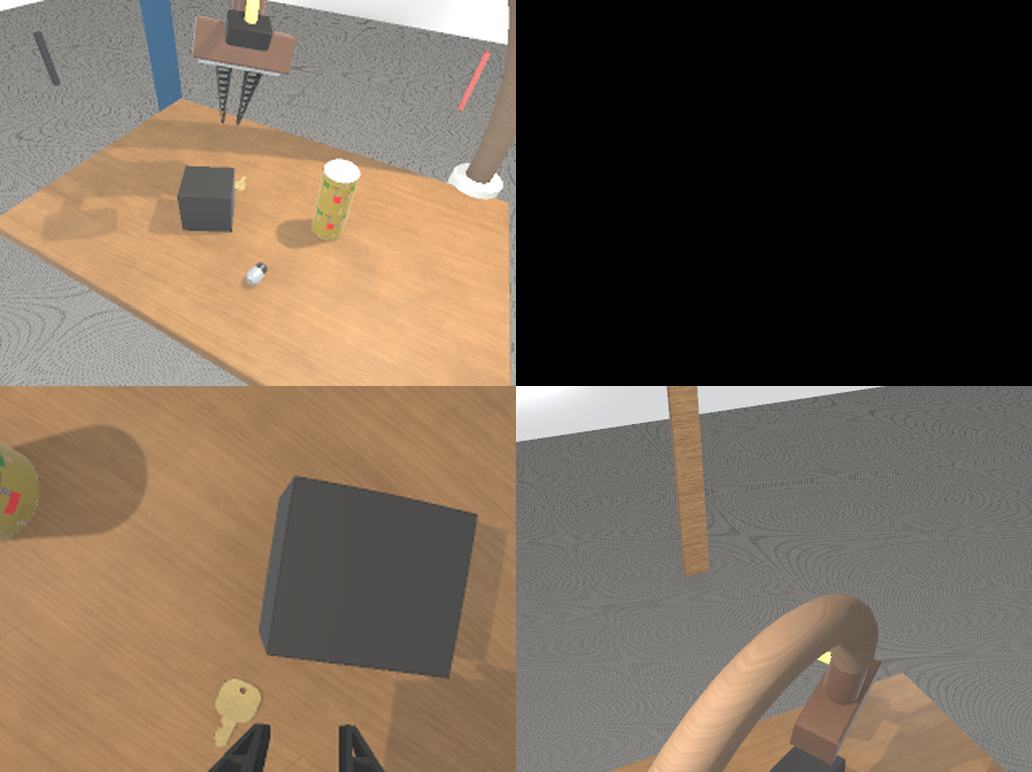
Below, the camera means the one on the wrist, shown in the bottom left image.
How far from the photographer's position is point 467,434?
30.0cm

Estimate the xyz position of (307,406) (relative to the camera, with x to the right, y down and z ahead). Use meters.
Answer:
(0.026, -0.100, 0.296)

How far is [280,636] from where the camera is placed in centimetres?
21.9

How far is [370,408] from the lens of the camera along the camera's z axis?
0.297m

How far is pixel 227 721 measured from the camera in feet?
0.975

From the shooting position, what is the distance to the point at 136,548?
0.967ft

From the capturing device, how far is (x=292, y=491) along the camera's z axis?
218mm

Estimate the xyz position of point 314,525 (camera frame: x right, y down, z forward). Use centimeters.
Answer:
(2.3, -2.2, 21.8)

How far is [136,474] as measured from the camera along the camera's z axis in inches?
11.55

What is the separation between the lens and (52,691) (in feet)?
0.968

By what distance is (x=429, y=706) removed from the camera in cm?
30.5
